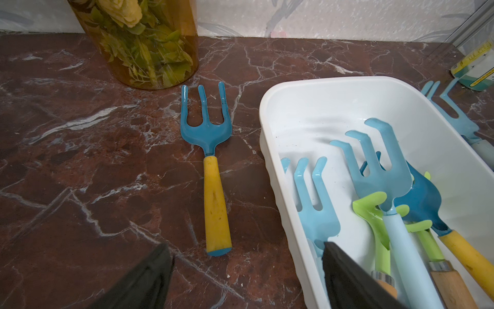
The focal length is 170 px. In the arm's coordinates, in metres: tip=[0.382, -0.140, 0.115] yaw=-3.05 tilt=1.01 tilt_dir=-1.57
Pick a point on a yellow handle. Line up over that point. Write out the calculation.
Yellow handle: at (217, 206)
Going straight down, the gripper lands at: (232, 257)
Error right in the image ≈ -0.020 m
Error up in the image ≈ 0.043 m
Image right, in the arm's axes = (cos(yaw), sin(yaw)) = (cos(-3.05), sin(-3.05)) = (-0.996, -0.091)
Image up, in the arm's axes = (-sin(yaw), cos(yaw)) = (0.091, -0.996)
Move = error right × image right + error up × image up = -0.020 × (-0.996, -0.091) + 0.043 × (0.091, -0.996) = (0.024, -0.041) m
Goal = tip + move = (0.382, -0.140) + (0.024, -0.041) = (0.406, -0.181) m
Distance to move = √(0.024² + (-0.041)²) = 0.048 m
Lined up before the move (within 0.02 m)? 0.048 ≥ 0.02, so no
